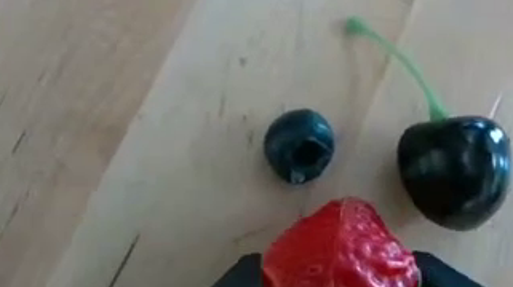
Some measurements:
> With zero at the image's left edge, would a horizontal ruler reading at the red strawberry at pixel [339, 267] exceed one at the dark cherry at pixel [453, 149]?
no
> Drawing a vertical line through the dark cherry at pixel [453, 149], how many of the red strawberry at pixel [339, 267] and the dark cherry at pixel [453, 149] lie strictly to its right in the picture: one or none?
none
> If this photo were flipped upside down, would the red strawberry at pixel [339, 267] appear below the dark cherry at pixel [453, 149]?
no
